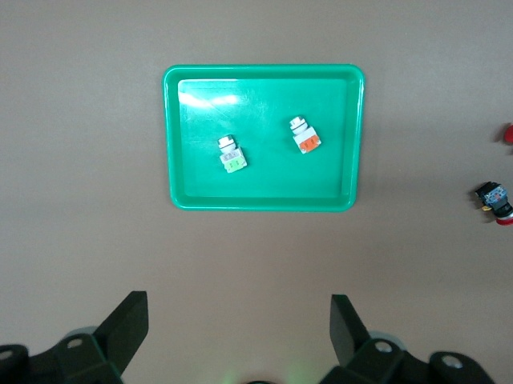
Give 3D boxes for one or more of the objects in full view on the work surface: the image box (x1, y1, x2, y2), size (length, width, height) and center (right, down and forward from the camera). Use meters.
1. green plastic tray: [163, 64, 365, 212], [0.335, 0.252, 0.023], [0.010, -0.090, 0.553] m

